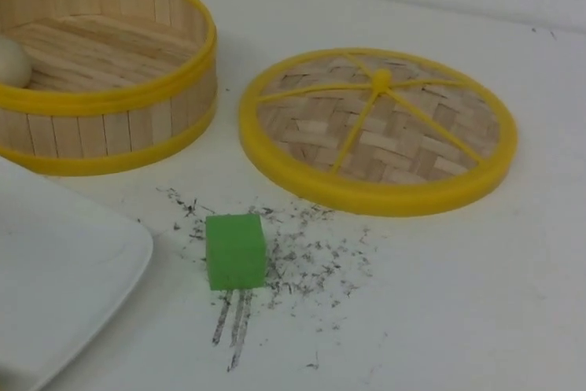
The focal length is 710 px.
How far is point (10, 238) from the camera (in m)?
0.477
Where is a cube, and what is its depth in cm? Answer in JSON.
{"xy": [235, 240], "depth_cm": 43.8}
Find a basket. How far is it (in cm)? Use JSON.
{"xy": [113, 31], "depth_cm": 64.6}
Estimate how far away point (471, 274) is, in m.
0.472
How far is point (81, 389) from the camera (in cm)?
39.5
